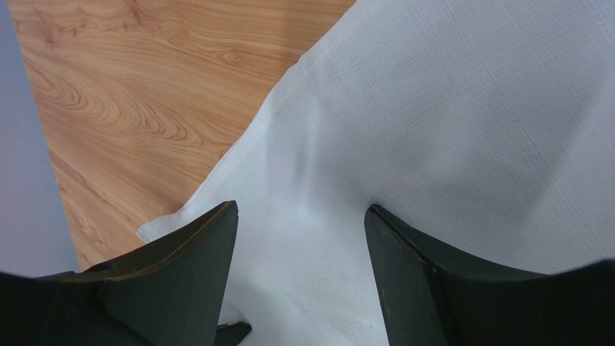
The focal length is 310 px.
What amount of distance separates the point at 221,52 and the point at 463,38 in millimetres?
131

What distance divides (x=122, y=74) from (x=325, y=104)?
20.2cm

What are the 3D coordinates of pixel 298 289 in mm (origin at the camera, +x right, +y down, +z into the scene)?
(-4, 77, 204)

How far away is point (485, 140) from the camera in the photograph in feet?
0.37

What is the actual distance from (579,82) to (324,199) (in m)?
0.11

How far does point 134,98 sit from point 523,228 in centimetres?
28.0

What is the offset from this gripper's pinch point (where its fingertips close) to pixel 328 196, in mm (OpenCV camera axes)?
(14, -4, 16)

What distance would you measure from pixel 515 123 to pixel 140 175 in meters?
0.30

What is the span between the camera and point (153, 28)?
21.4 centimetres

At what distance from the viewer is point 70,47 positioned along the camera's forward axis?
0.987ft

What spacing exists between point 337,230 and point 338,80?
0.08 meters

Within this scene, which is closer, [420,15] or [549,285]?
[549,285]

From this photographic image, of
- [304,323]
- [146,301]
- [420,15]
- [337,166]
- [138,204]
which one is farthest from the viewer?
[138,204]

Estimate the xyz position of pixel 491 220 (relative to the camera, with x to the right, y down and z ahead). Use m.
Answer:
(0.074, 0.019, 0.121)

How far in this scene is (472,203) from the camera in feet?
0.41

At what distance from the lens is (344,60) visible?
0.14m

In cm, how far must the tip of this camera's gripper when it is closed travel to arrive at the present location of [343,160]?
3.1

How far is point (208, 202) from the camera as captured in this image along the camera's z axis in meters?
0.23

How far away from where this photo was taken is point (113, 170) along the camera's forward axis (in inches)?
12.91

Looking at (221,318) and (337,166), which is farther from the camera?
(221,318)

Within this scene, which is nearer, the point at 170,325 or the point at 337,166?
the point at 170,325

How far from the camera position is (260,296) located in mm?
233

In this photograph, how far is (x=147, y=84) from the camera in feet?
0.79

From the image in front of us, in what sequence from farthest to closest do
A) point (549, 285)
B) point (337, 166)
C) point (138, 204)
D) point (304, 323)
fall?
point (138, 204) > point (304, 323) > point (337, 166) > point (549, 285)

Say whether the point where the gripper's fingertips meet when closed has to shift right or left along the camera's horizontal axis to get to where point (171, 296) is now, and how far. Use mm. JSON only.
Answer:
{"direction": "left", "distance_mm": 32}

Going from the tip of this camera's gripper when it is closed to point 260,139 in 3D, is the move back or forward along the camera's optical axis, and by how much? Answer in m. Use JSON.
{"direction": "forward", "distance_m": 0.031}

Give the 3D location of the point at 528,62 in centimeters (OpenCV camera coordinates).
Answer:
(7.3, -3.6, 10.0)
